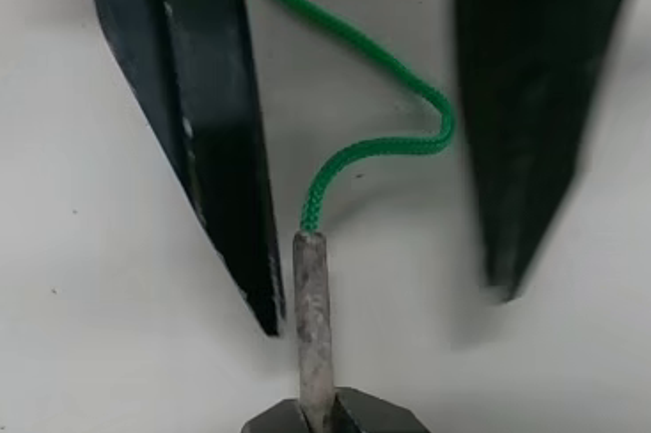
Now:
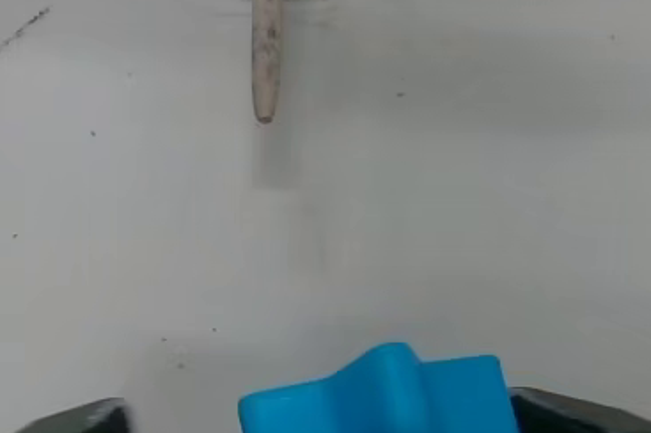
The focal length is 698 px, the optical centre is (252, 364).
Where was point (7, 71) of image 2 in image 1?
out of view
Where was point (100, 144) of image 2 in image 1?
[65, 305]
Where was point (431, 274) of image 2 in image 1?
[438, 375]
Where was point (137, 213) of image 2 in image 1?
[125, 376]
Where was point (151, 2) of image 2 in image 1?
[77, 126]
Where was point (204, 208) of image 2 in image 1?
[193, 355]
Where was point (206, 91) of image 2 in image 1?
[162, 219]
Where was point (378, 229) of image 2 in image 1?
[375, 338]
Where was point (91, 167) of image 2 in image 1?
[63, 334]
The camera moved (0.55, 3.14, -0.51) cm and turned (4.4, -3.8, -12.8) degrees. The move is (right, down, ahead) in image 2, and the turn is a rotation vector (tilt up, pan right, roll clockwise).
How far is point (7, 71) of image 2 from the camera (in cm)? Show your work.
Same point in image 1: out of view, so can't triangulate
Estimated depth: about 12.5 cm
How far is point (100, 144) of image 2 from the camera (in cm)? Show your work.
Same point in image 1: (65, 305)
Lens distortion: small
Corrected for the turn = (65, 305) rotated by (-4.4, 3.8, 12.8) degrees = (126, 325)
Shift in y = 325 - 144 = 181 px
Pixels from centre = 325 - 364 = -39 px
Depth = (focal length * move down - pixels from centre * move ahead) / shift = (698 * 3.14 - (-39) * (-0.51)) / 181 = (2191.72 - 19.89) / 181 = 2171.83 / 181 = 12.0 cm
